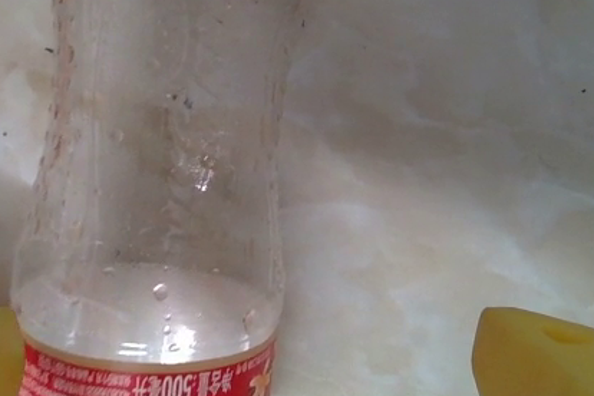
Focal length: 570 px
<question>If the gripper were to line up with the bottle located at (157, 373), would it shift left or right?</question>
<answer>Left</answer>
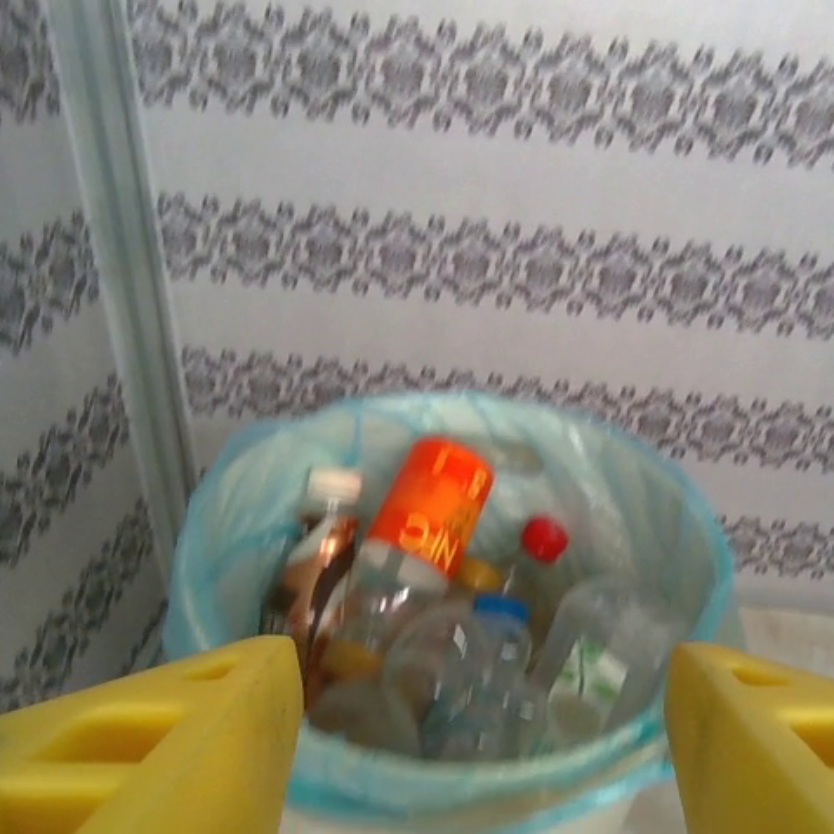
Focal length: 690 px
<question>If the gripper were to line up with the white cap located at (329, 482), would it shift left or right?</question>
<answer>Left</answer>
